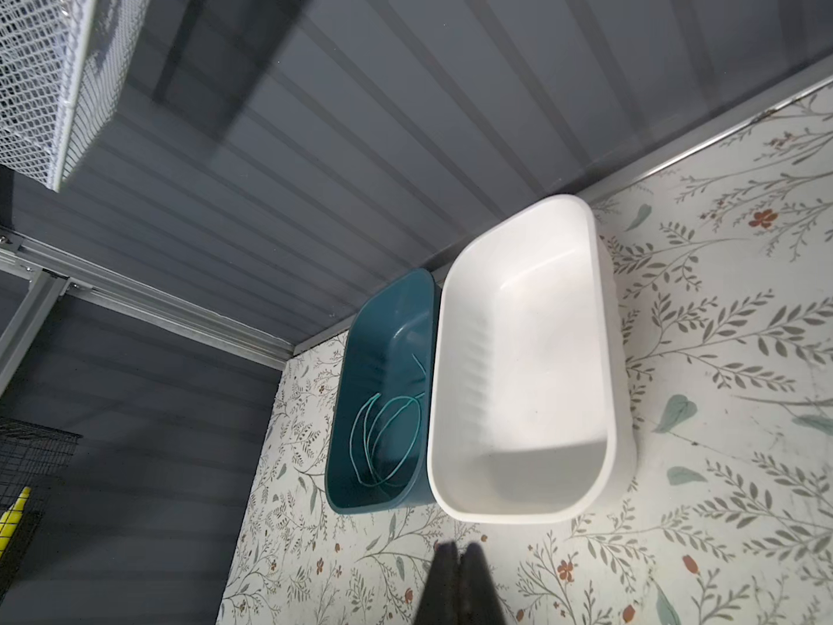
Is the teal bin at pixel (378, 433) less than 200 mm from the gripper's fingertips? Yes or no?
no

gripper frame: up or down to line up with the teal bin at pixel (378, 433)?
down

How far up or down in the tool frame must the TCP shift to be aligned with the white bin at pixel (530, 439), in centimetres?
13.8 down

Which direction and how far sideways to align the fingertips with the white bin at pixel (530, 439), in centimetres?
6.3 to the right

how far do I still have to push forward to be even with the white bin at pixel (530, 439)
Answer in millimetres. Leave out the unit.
209

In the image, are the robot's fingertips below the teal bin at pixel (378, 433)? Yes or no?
yes

